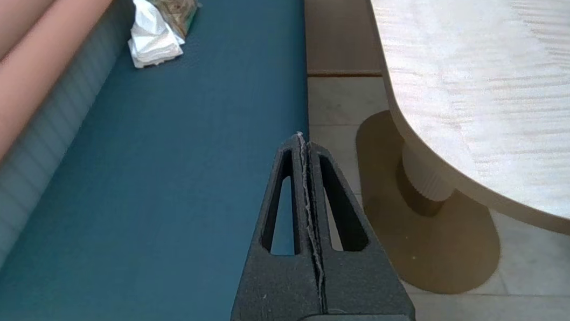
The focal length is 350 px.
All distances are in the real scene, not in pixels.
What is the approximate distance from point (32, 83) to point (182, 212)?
361 mm

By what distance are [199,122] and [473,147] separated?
60.9 centimetres

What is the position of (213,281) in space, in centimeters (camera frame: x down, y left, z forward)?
(19.7, 11.8, 56.2)

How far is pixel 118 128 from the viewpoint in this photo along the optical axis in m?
0.808

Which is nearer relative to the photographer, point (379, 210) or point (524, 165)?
point (524, 165)

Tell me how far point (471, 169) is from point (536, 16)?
0.310 metres

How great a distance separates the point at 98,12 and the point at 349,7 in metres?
0.994

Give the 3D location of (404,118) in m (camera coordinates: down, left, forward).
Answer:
(-0.043, -0.122, 0.365)

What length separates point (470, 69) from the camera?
414 mm

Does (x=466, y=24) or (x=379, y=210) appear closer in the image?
(x=466, y=24)

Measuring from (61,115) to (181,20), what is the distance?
0.461 meters

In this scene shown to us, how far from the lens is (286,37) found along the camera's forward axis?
3.401ft

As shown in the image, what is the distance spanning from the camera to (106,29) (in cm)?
95.0

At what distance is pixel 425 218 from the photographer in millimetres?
1150

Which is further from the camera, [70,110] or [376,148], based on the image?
[376,148]

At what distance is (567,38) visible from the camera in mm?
449

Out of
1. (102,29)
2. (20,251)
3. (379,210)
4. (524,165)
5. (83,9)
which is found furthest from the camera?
(379,210)

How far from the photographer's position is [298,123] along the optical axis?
0.803m

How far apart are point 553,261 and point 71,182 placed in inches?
52.42

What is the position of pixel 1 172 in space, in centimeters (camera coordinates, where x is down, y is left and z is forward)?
(2.2, 52.3, 61.5)

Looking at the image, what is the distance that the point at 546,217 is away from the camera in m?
0.301

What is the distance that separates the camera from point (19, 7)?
1.955ft

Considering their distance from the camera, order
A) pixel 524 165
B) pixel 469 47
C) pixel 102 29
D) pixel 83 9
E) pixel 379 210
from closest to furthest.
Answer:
pixel 524 165 → pixel 469 47 → pixel 83 9 → pixel 102 29 → pixel 379 210
